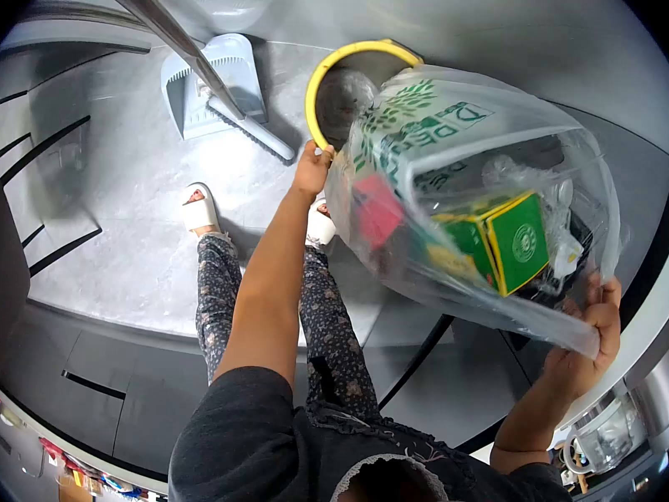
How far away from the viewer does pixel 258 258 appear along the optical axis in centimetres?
31.0

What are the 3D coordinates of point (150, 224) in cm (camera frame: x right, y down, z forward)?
(-68.6, -10.7, 77.5)

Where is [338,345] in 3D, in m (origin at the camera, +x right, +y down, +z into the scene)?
(0.009, 0.208, 0.542)

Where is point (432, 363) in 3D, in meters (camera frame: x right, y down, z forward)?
(0.281, 0.316, 0.645)

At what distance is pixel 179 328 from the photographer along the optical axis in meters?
1.04

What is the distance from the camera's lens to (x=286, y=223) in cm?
34.2

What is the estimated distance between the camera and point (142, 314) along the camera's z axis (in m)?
1.00

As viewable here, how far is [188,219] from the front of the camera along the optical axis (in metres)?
0.73

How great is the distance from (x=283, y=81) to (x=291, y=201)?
0.47 m

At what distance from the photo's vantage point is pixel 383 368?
88.3cm

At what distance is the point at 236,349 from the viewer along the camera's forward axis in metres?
0.23

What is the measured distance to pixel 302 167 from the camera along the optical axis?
0.41 meters

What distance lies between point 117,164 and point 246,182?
0.52m

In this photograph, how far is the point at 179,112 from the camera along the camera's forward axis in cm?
56.7
